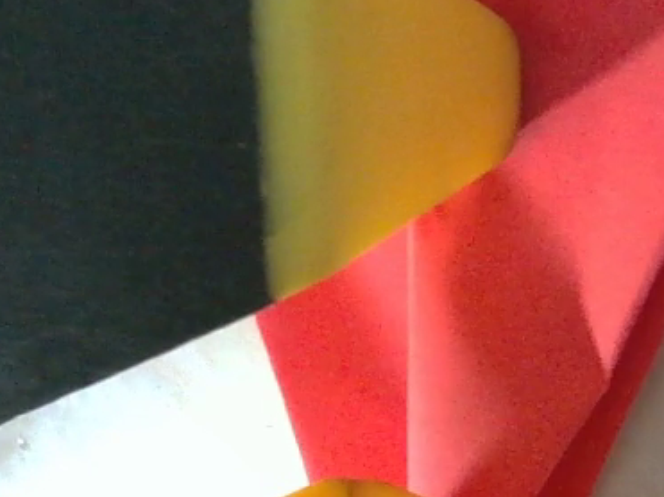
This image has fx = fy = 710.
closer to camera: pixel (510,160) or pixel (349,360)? pixel (510,160)
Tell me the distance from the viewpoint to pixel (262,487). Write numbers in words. one hundred thirty-seven millimetres
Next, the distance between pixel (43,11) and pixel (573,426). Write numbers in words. seventy-four millimetres
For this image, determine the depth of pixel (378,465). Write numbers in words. one hundred nine millimetres
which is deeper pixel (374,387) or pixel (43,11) pixel (374,387)
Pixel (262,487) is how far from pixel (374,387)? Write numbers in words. forty-four millimetres
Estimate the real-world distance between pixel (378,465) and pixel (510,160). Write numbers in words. fifty-two millimetres
